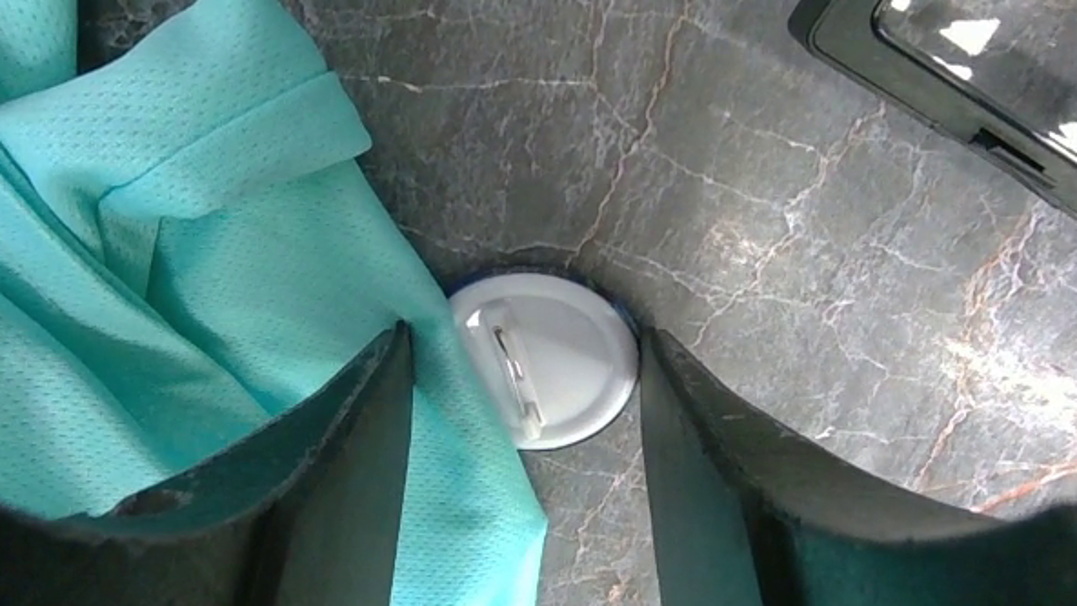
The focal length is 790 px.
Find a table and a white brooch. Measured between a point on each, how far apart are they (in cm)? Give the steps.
Table: at (628, 26), depth ~ 12.4 cm
White brooch: at (546, 359), depth ~ 15.2 cm
Difference across the image ~ 5.8 cm
Depth difference = 15.2 - 12.4 = 2.8 cm
Straight-line distance = sqrt(difference across the image**2 + depth difference**2) = sqrt(5.8**2 + 2.8**2) = 6.4 cm
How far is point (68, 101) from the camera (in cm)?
10.3
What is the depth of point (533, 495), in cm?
15.8
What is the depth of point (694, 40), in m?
0.125
